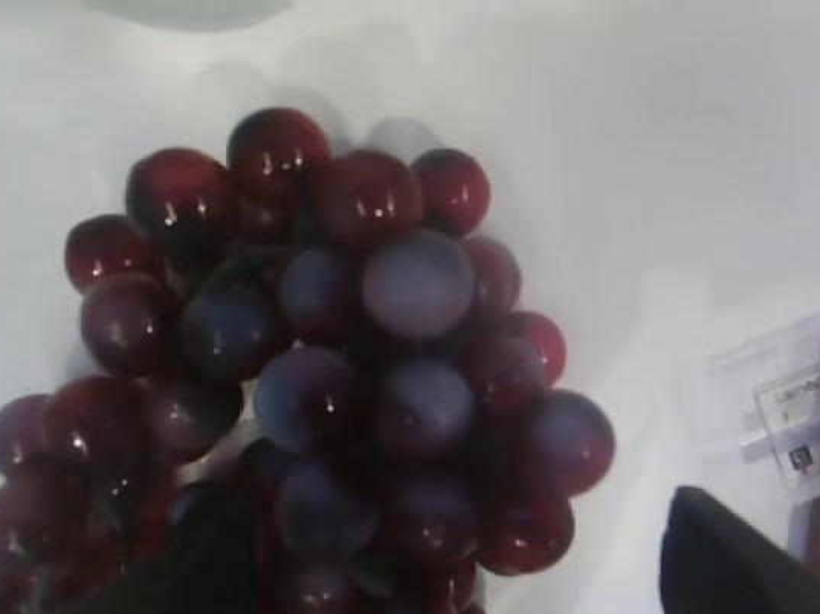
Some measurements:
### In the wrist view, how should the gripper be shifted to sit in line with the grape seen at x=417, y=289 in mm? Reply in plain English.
The gripper is lined up with the grape seen at x=417, y=289 once it moves 7 mm to the left and 38 mm up.

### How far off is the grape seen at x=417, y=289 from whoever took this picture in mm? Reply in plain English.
In camera coordinates, the grape seen at x=417, y=289 has a depth of 119 mm.

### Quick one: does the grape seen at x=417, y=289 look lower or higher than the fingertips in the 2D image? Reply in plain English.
In the 2D image, the grape seen at x=417, y=289 appears higher than the fingertips.

